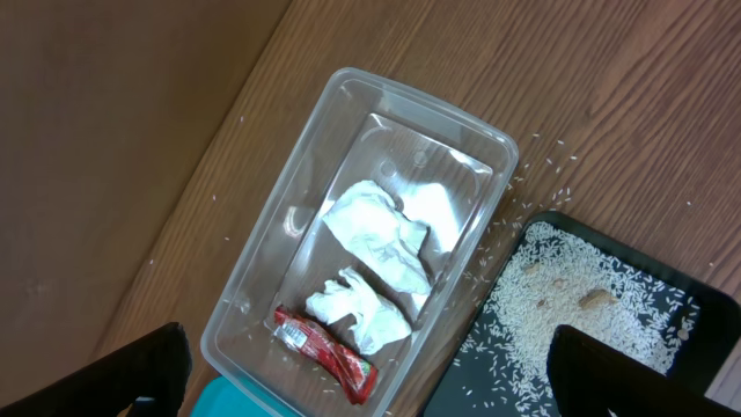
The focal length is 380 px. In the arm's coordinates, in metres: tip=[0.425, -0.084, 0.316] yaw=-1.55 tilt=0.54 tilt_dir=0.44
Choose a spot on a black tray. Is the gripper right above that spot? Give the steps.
Black tray: pixel (703, 352)
Going straight down, the gripper lands at: (440, 258)
Error right in the picture ≈ 0.230 m
Error up in the picture ≈ -0.076 m
Picture right, in the arm's axes = (cos(yaw), sin(yaw)) = (cos(-1.55), sin(-1.55)) = (0.021, -1.000)
Picture up, in the arm's axes = (-sin(yaw), cos(yaw)) = (1.000, 0.021)
Move = error right × picture right + error up × picture up = 0.230 × (0.021, -1.000) + (-0.076) × (1.000, 0.021) = (-0.071, -0.232) m
Goal = tip + move = (0.425, -0.084) + (-0.071, -0.232) = (0.354, -0.316) m
Length of the move = √((-0.071)² + (-0.232)²) = 0.243 m
Lined up (within 0.02 m)? 0.243 ≥ 0.02, so no
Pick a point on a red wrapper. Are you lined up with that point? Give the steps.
Red wrapper: pixel (299, 331)
Going straight down, the gripper lands at: (440, 258)
Error right in the picture ≈ -0.155 m
Error up in the picture ≈ -0.086 m
Picture right, in the arm's axes = (cos(yaw), sin(yaw)) = (cos(-1.55), sin(-1.55)) = (0.021, -1.000)
Picture up, in the arm's axes = (-sin(yaw), cos(yaw)) = (1.000, 0.021)
Move = error right × picture right + error up × picture up = -0.155 × (0.021, -1.000) + (-0.086) × (1.000, 0.021) = (-0.089, 0.153) m
Goal = tip + move = (0.425, -0.084) + (-0.089, 0.153) = (0.336, 0.069) m
Length of the move = √((-0.089)² + 0.153²) = 0.177 m
Lined up (within 0.02 m)? 0.177 ≥ 0.02, so no
